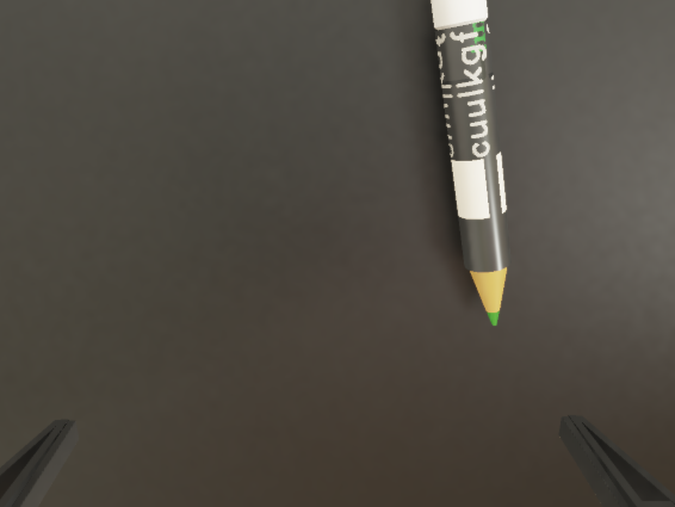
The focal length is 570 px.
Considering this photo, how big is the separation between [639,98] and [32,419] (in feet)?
0.931

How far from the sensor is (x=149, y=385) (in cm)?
24.9

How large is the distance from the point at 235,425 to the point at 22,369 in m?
0.095

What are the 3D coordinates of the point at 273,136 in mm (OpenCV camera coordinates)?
(-24, -44, 213)

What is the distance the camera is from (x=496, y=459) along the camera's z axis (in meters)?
0.267

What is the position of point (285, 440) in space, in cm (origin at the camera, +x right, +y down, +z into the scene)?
(-2.4, 8.5, 26.0)

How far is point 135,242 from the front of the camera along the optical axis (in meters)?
0.226

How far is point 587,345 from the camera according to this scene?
0.813 feet

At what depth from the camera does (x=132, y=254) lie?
22.8cm

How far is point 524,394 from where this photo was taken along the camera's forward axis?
25.5 cm

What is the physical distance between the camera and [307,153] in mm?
216

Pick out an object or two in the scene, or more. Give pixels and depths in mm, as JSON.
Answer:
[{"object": "marker", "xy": [474, 135], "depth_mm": 198}]

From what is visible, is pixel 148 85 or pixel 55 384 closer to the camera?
pixel 148 85

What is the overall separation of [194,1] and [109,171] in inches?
2.77

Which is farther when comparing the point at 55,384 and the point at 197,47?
the point at 55,384

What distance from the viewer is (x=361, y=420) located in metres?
0.258

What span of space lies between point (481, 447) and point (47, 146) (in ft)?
0.737
